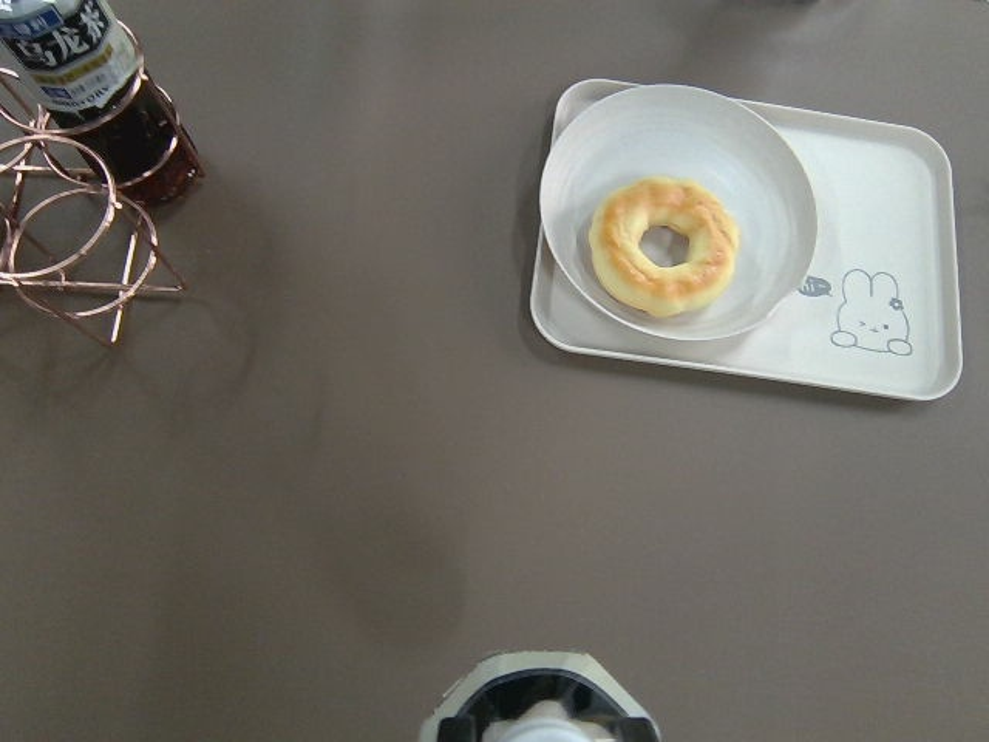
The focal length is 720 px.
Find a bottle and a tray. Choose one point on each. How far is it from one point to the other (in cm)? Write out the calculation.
Bottle: pixel (81, 62), depth ≈ 37.5 cm
Tray: pixel (870, 325), depth ≈ 52.1 cm
Difference in the image plane ≈ 50.6 cm
Depth difference = 52.1 - 37.5 = 14.6 cm
Total distance = sqrt(difference in the image plane^2 + depth difference^2) = sqrt(50.6^2 + 14.6^2) = 52.7 cm
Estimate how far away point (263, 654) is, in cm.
43.6
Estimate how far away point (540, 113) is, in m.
0.553
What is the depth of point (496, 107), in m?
0.552
